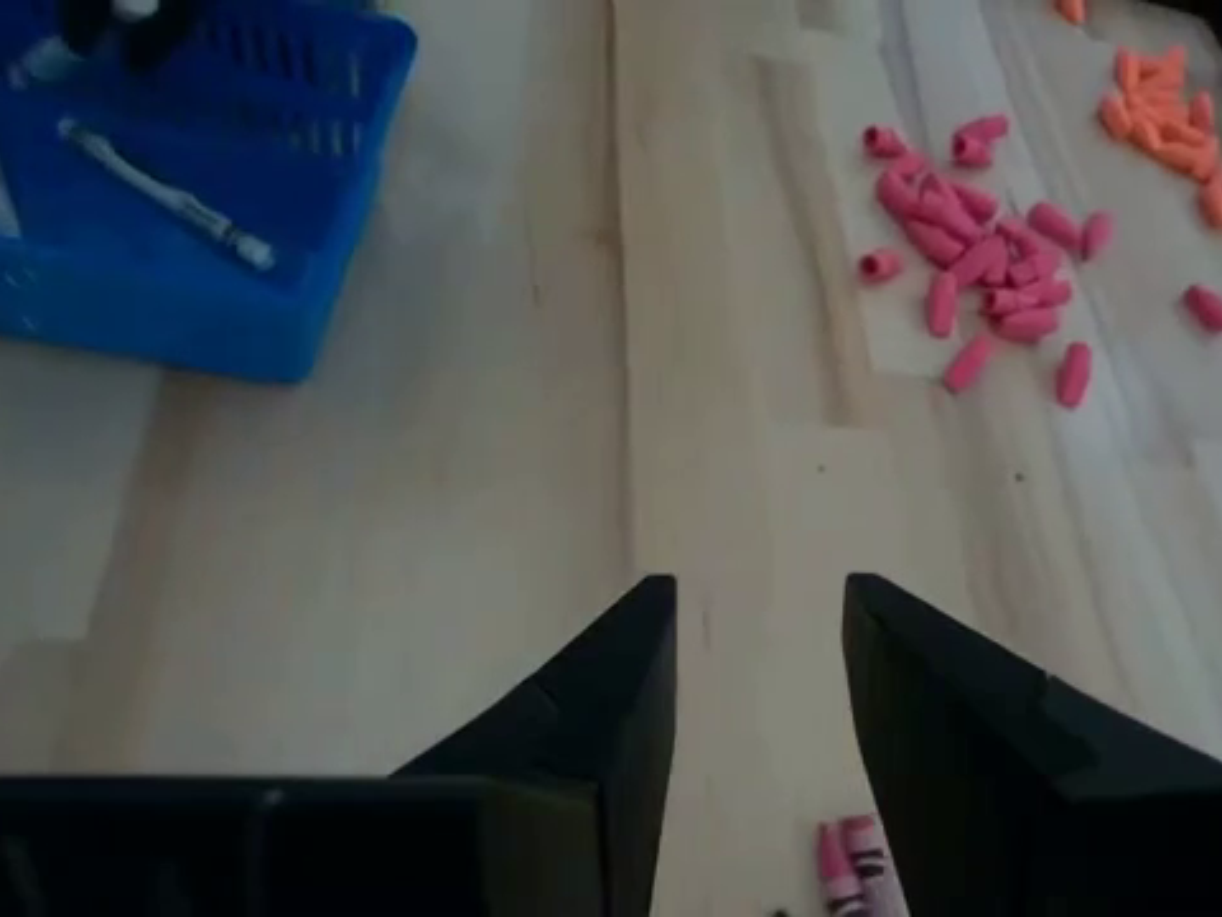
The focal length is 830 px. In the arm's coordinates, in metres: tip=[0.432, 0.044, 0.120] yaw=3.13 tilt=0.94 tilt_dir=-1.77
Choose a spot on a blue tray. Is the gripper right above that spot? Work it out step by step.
Blue tray: pixel (253, 126)
Spot straight below the gripper: (609, 784)
Error right in the image ≈ -0.133 m
Error up in the image ≈ 0.196 m
Image right, in the arm's axes = (cos(yaw), sin(yaw)) = (cos(3.13), sin(3.13)) = (-1.000, 0.012)
Image up, in the arm's axes = (-sin(yaw), cos(yaw)) = (-0.012, -1.000)
Move = error right × image right + error up × image up = -0.133 × (-1.000, 0.012) + 0.196 × (-0.012, -1.000) = (0.131, -0.198) m
Target = tip + move = (0.432, 0.044) + (0.131, -0.198) = (0.563, -0.154) m
Length of the move = √(0.131² + (-0.198)²) = 0.237 m
Lined up (within 0.02 m)? 0.237 ≥ 0.02, so no
